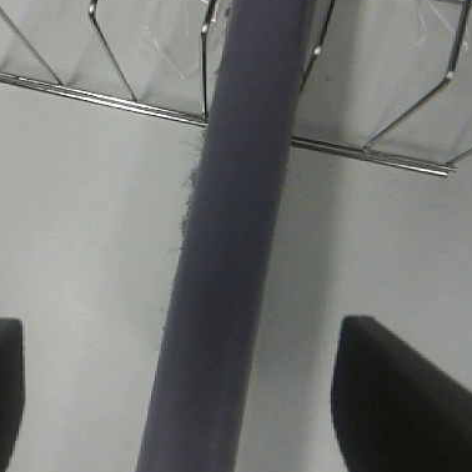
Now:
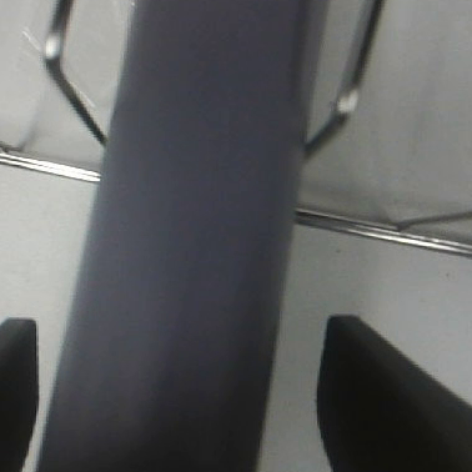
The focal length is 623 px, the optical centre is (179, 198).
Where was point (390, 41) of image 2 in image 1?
[362, 42]
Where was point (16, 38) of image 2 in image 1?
[139, 36]
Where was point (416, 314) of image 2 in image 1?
[373, 202]
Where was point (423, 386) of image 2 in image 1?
on the gripper
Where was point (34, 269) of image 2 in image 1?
[145, 173]
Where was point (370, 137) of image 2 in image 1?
[349, 98]
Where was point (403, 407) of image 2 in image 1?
on the gripper
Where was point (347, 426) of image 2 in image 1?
on the gripper
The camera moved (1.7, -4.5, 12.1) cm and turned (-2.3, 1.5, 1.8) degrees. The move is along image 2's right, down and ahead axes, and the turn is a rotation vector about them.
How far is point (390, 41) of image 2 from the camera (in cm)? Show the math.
In image 1: (362, 42)
Lens distortion: small
Without the rotation = (362, 42) rotated by (2.3, -1.5, -1.8) degrees = (341, 11)
Parallax in x = 341 - 390 = -49 px
Pixels from centre = 341 - 179 = 162 px
Depth = (focal length * move right - pixels from centre * move ahead) / parallax = (623 * 1.7 - 162 * 12.1) / (-49) = (1059.1 - 1960.2) / (-49) = -901.1 / (-49) = 18.4 cm
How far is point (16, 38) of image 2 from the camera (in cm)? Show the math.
In image 1: (139, 36)
Lens distortion: small
Without the rotation = (139, 36) rotated by (2.3, -1.5, -1.8) degrees = (117, 10)
Parallax in x = 117 - 16 = 101 px
Pixels from centre = 117 - 179 = -62 px
Depth = (focal length * move right - pixels from centre * move ahead) / parallax = (623 * 1.7 - (-62) * 12.1) / 101 = (1059.1 - (-750.2)) / 101 = 1809.3 / 101 = 17.9 cm
